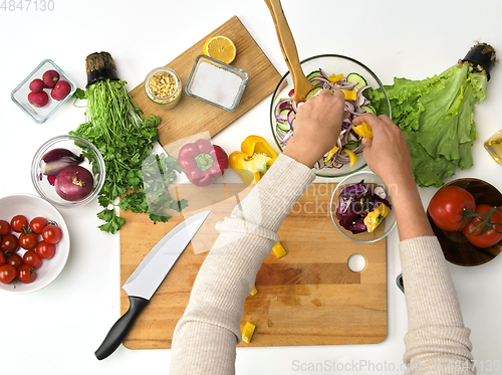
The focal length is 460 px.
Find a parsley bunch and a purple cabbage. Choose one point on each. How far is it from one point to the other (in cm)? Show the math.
Parsley bunch: at (127, 156), depth: about 77.5 cm
Purple cabbage: at (356, 207), depth: about 74.4 cm
Gap in the image plane: about 38.8 cm
Depth gap = 77.5 - 74.4 = 3.1 cm
Distance = sqrt(gap in the image plane^2 + depth gap^2) = sqrt(38.8^2 + 3.1^2) = 38.9 cm
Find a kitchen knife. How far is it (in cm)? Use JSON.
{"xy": [150, 278], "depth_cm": 77.2}
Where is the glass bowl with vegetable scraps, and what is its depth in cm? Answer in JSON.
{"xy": [354, 105], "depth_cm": 71.2}
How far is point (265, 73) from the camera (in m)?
0.805
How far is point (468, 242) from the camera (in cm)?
76.5
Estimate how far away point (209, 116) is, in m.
0.801
